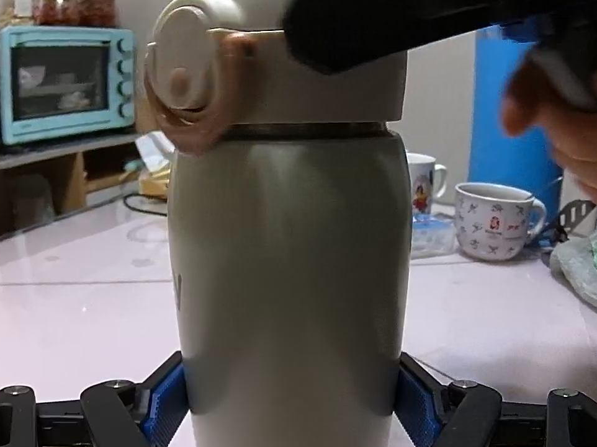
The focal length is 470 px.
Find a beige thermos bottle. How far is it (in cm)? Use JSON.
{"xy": [290, 220], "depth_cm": 9.0}
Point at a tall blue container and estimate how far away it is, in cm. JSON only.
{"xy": [521, 161], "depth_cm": 46.6}
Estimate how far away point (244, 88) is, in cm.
8.7
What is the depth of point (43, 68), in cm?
100.0
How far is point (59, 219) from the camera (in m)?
0.601
